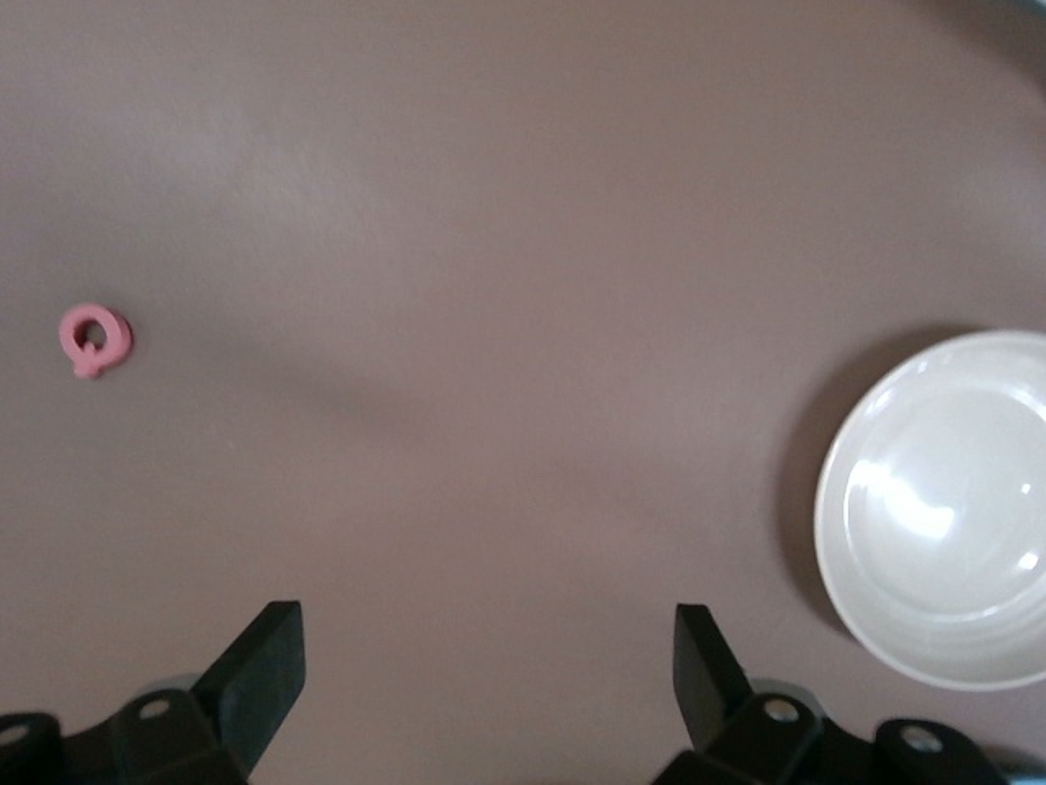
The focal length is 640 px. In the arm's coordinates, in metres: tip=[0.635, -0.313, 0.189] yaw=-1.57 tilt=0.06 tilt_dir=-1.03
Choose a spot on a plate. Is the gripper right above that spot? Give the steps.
Plate: pixel (932, 489)
Going straight down, the gripper lands at: (493, 490)
Offset right in the image ~ 0.250 m
Offset up in the image ~ -0.004 m
Image right, in the arm's axes = (cos(yaw), sin(yaw)) = (cos(-1.57), sin(-1.57)) = (0.001, -1.000)
Image up, in the arm's axes = (-sin(yaw), cos(yaw)) = (1.000, 0.001)
Move = offset right * image right + offset up * image up = 0.250 * (0.001, -1.000) + (-0.004) * (1.000, 0.001) = (-0.004, -0.250) m
Target = tip + move = (0.635, -0.313) + (-0.004, -0.250) = (0.631, -0.563) m
Distance to move = sqrt((-0.004)**2 + (-0.250)**2) = 0.250 m
Lined up (within 0.02 m)? 0.250 >= 0.02, so no
